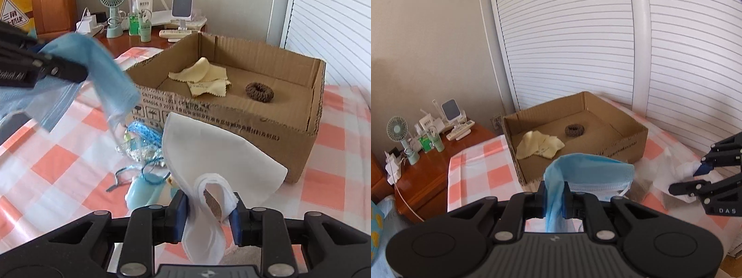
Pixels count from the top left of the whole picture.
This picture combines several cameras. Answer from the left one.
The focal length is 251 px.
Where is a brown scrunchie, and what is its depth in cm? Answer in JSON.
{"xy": [260, 92], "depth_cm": 38.1}
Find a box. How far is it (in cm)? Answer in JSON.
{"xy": [283, 134], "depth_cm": 24.2}
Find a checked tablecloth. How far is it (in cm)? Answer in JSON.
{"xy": [49, 164], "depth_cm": 28.6}
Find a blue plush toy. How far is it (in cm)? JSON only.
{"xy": [143, 189], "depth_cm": 21.6}
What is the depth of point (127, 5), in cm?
86.4
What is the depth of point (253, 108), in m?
0.362
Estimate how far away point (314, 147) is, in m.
0.332
